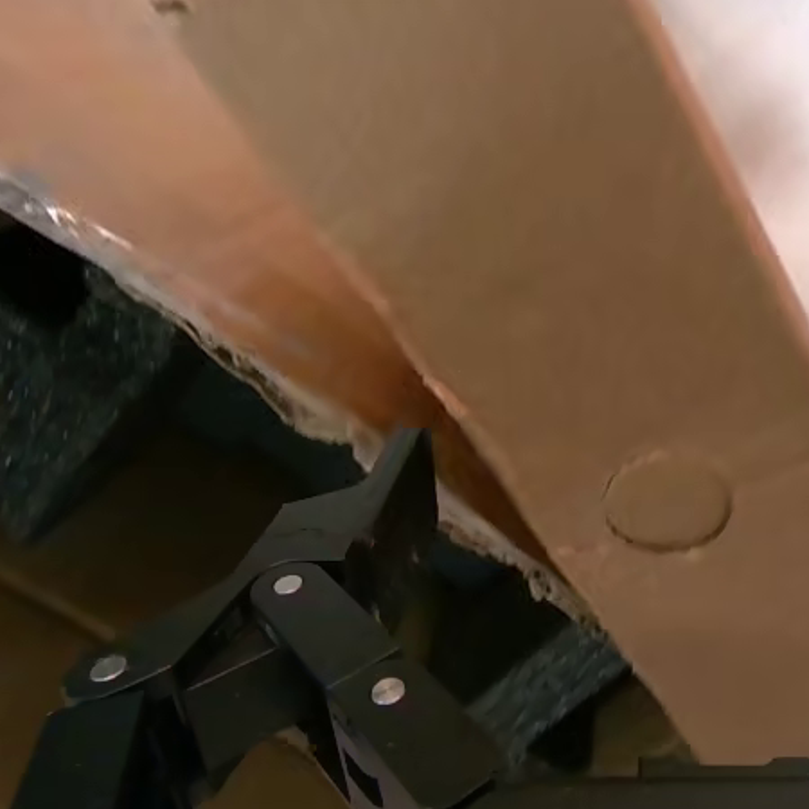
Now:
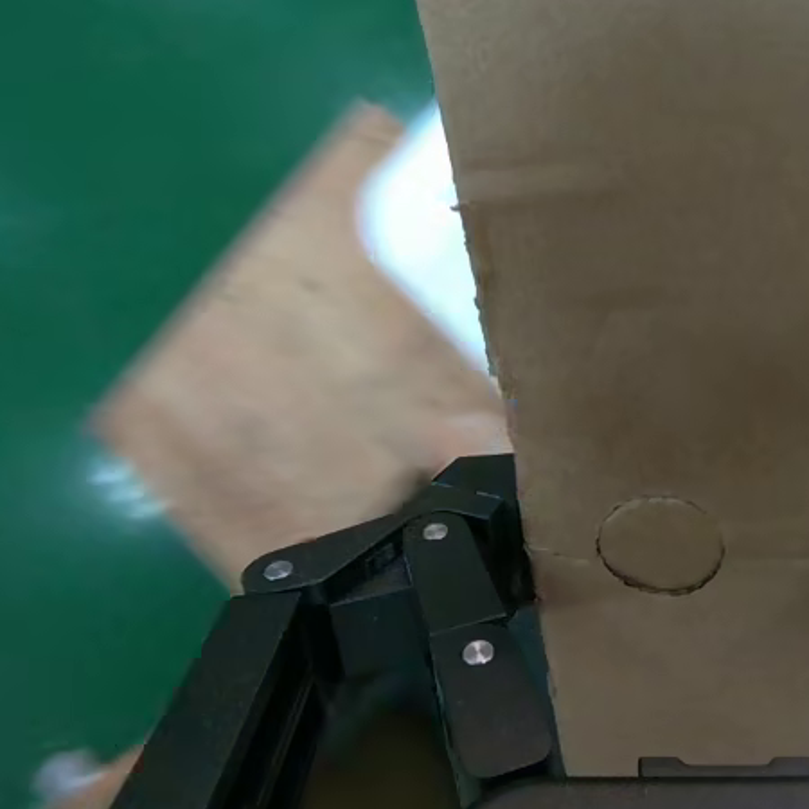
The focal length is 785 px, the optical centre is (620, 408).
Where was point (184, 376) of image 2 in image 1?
out of view
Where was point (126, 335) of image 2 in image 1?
out of view
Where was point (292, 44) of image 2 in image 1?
out of view
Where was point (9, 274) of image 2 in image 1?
out of view
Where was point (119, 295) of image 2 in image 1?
out of view
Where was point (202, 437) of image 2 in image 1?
out of view
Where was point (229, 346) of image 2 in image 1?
out of view
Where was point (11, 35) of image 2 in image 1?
out of view
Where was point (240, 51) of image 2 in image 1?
out of view
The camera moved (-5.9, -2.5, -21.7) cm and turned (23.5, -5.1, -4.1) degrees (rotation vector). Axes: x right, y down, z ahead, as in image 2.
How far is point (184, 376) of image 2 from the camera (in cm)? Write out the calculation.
Same point in image 1: out of view, so can't triangulate
Depth by eye ≈ 61.3 cm
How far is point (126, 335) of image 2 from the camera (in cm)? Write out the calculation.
Same point in image 1: out of view, so can't triangulate
Depth by eye ≈ 61.4 cm
